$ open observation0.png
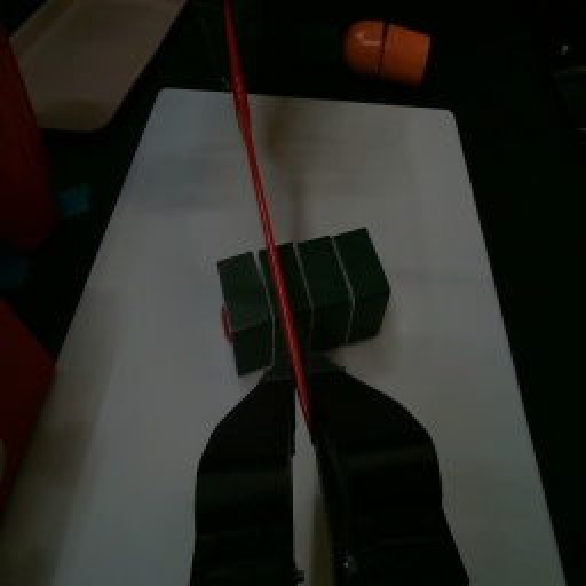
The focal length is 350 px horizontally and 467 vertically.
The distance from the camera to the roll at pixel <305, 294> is 170 mm.
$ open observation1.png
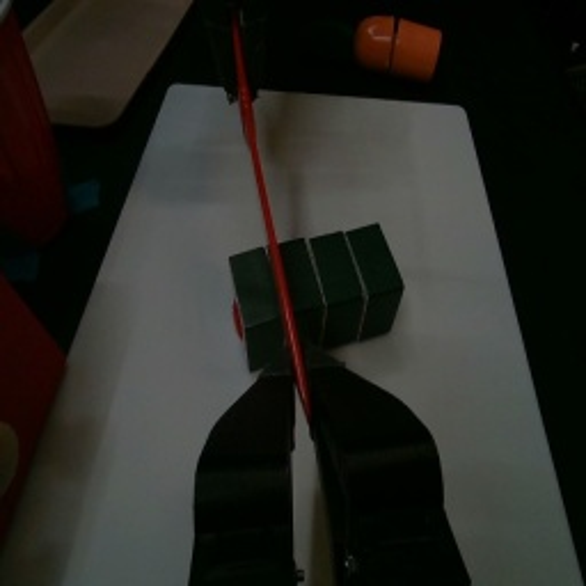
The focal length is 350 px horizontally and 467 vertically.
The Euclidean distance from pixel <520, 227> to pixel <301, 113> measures 170 mm.
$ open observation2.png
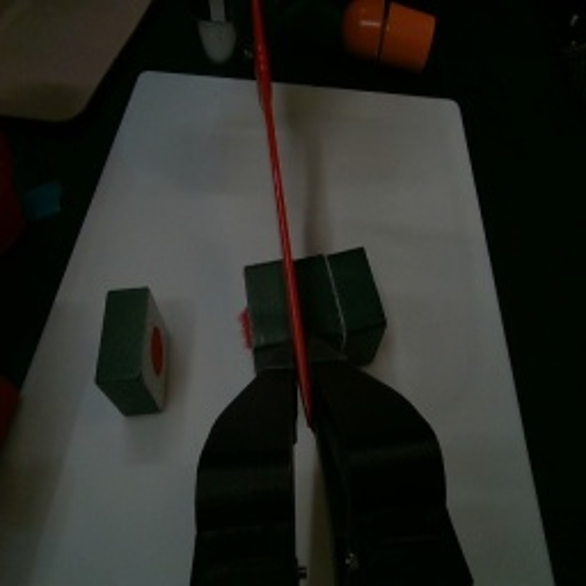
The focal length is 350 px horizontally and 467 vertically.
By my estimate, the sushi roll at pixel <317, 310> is 152 mm from the camera.
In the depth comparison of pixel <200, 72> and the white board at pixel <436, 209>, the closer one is the white board at pixel <436, 209>.
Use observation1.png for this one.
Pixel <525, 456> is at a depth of 163 mm.
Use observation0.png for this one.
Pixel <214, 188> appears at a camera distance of 261 mm.
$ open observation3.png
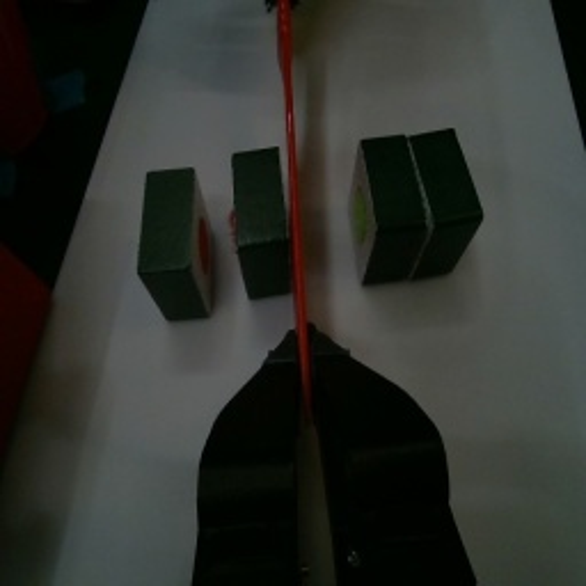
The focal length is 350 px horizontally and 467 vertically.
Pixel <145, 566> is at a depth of 122 mm.
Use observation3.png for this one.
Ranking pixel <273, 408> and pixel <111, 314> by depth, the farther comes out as pixel <111, 314>.
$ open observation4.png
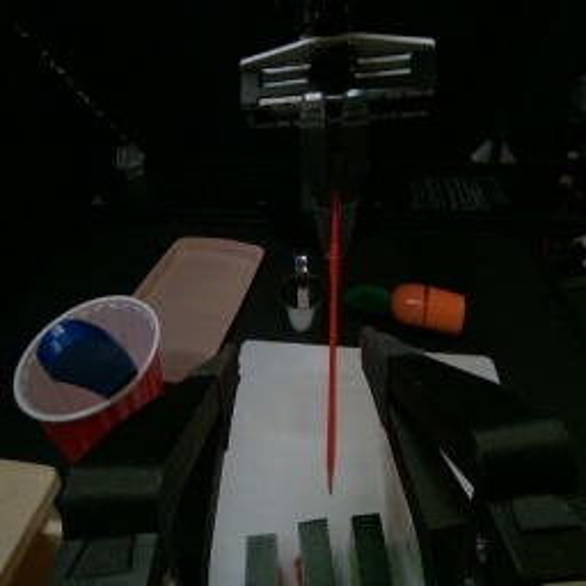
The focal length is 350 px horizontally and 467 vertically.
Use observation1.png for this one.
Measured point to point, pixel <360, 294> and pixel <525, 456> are 96 mm apart.
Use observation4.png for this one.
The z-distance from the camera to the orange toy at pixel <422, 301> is 356 mm.
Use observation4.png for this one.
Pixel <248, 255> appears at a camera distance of 479 mm.
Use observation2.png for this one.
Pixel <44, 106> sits 250 mm from the camera.
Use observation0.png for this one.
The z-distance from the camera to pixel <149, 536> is 158 mm.
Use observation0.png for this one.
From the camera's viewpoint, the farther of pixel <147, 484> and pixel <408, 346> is pixel <408, 346>.
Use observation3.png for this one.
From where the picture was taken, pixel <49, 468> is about 132 mm away.
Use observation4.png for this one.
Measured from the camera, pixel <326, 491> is 265 mm away.
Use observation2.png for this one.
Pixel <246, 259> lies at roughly 202 mm from the camera.
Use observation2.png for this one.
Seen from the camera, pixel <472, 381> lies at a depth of 173 mm.
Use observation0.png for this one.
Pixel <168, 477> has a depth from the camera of 170 mm.
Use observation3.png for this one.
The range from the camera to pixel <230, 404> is 91 mm.
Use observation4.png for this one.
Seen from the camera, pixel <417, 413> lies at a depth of 98 mm.
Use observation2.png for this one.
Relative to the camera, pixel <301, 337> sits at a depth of 122 mm.
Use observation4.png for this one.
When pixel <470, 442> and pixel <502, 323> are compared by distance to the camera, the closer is pixel <470, 442>.
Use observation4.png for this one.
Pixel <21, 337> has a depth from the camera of 430 mm.
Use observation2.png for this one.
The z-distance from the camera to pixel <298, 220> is 212 mm.
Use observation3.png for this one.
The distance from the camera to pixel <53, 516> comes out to 127 mm.
